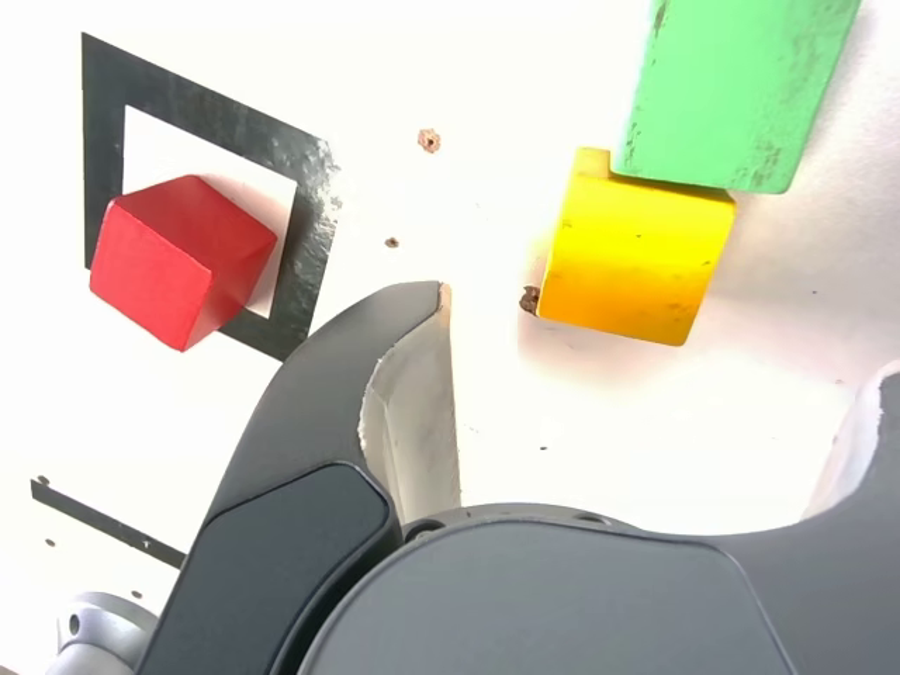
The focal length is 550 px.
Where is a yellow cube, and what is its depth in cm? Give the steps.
Pixel: (632, 253)
Edges: (556, 230), (714, 272)
Size in the image = sqrt((714 - 556)^2 + (272 - 230)^2) = 163 px
True size ≈ 4.0 cm
Distance = focal length * true size / size in the image = 550 * 4.0 / 163 = 13.5 cm
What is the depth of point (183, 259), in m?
0.17
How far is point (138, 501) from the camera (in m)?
0.32
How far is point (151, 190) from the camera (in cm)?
18.3
